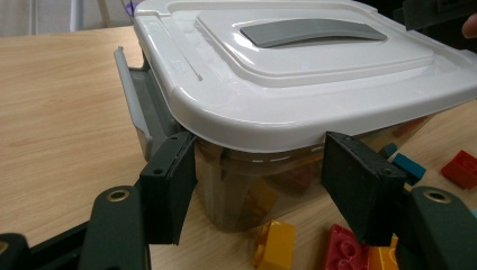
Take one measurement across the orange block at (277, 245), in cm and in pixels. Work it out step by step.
Physical size ~ 2.5 cm
Endpoints: (258, 243), (292, 248)
Apparent size = sqrt((292 - 258)**2 + (248 - 243)**2) = 34 px
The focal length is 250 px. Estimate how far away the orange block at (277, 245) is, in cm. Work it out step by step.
Distance = focal length * physical size / apparent size = 250 * 2.5 / 34 = 18.4 cm
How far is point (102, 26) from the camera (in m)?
1.685
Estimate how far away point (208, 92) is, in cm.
10.4
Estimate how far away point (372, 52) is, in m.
0.180
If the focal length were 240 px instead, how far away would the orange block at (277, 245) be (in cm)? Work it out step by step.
Distance = focal length * physical size / apparent size = 240 * 2.5 / 34 = 17.6 cm
